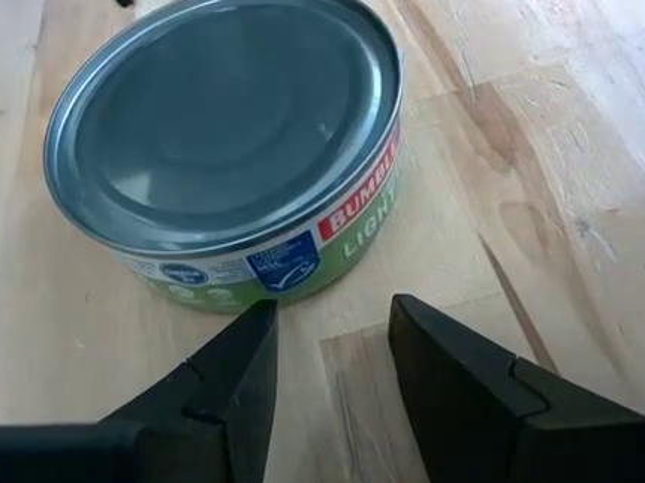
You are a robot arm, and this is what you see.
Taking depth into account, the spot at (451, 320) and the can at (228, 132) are 62 millimeters apart.
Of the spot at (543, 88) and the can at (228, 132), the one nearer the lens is the can at (228, 132).
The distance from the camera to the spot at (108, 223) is 98 millimeters.
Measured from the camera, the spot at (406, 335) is 95 millimeters away.
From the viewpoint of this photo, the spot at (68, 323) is 124 millimeters away.
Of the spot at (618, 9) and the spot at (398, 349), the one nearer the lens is the spot at (398, 349).
